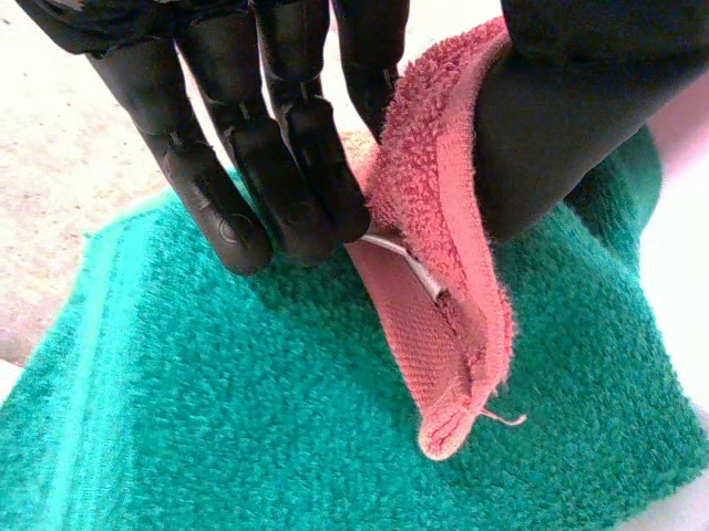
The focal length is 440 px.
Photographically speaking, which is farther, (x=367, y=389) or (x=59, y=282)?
(x=59, y=282)

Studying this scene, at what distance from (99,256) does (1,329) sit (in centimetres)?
48.0

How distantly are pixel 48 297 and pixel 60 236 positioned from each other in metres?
0.076

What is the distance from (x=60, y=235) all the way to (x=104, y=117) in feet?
0.482

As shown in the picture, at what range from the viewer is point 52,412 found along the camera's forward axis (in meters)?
0.153

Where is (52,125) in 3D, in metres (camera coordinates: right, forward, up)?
(-0.338, 0.481, 0.161)

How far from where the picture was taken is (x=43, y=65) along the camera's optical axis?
0.466m

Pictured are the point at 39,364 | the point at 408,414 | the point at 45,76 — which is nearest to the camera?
the point at 408,414

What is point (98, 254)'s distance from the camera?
15.8 cm

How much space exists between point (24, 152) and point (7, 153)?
0.053 ft

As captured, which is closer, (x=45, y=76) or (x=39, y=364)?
(x=39, y=364)

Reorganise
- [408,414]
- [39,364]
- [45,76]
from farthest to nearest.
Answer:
[45,76], [39,364], [408,414]

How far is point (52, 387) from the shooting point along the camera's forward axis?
16.0cm

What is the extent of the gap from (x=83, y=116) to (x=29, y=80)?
0.058m

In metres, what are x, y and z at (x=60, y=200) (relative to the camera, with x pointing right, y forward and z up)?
(-0.342, 0.499, 0.079)

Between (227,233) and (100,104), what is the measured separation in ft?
1.612

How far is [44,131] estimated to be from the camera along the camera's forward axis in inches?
18.86

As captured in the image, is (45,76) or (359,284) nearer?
(359,284)

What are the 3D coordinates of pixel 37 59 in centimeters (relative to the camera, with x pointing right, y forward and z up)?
(-34.2, 46.3, 22.6)

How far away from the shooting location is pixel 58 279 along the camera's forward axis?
51.6cm

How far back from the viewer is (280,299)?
0.140 m

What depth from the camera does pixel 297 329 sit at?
0.140 meters

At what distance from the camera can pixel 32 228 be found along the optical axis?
0.495 metres
